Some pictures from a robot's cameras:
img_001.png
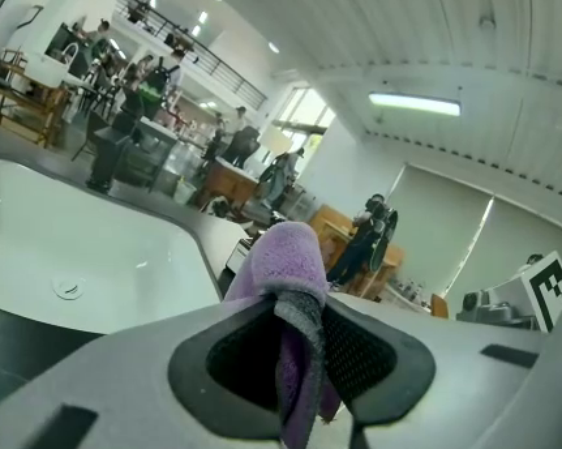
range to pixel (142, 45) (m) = 4.21
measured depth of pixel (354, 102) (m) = 3.18
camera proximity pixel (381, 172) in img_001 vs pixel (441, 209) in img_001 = pixel (441, 209) in img_001
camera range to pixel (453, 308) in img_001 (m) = 2.54
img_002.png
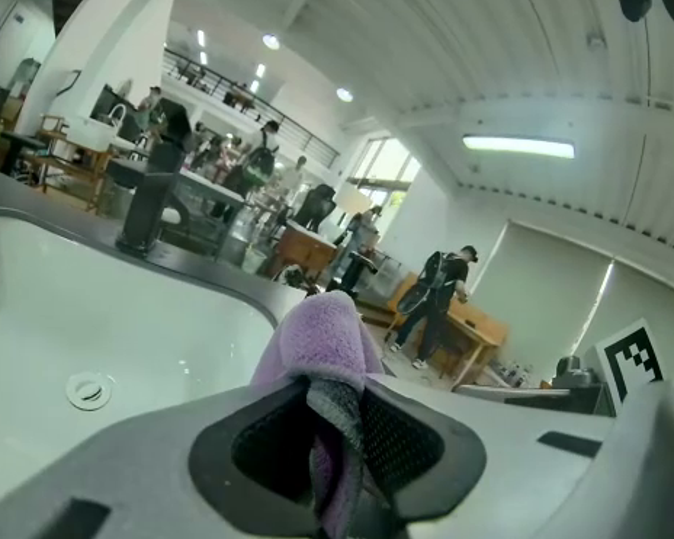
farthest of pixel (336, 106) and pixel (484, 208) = pixel (336, 106)
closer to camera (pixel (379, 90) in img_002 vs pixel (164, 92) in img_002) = pixel (379, 90) in img_002
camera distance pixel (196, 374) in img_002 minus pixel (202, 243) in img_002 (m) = -2.03
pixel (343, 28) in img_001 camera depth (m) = 1.60
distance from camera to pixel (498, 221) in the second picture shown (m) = 3.31
